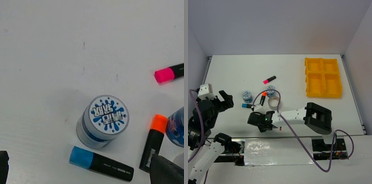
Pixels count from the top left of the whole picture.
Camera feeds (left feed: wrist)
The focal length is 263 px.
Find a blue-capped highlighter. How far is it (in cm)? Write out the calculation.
Pixel: (101, 163)
Edge pixels: (70, 154), (132, 175)
Size in pixels = sqrt((132 - 70)**2 + (175 - 154)**2) = 65 px
Actual size ~ 10.4 cm
Distance = focal length * actual size / size in pixels = 263 * 10.4 / 65 = 42.1 cm
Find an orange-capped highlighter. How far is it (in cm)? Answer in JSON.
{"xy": [154, 142], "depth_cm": 44.3}
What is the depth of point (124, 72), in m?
0.493
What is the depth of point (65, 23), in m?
0.495
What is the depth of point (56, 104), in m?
0.434
